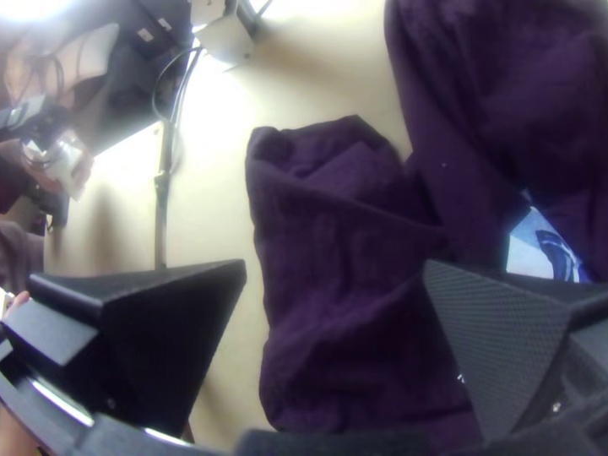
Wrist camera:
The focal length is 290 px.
Measure how far the surface at (280, 149) and the surface at (537, 257) are from each other.
21.4 cm

Nearer to camera: the surface at (127, 252), or the surface at (537, 257)?
the surface at (537, 257)

Quick sanity check: the surface at (427, 212) more than 35 cm out from the camera?
no

Give me the depth of the surface at (220, 163).
27.2 cm

How far away from the viewer does the surface at (448, 323) sit?
8.8 cm

Work out how far the surface at (280, 149) is from the camera's viewpoint.
22.5 cm

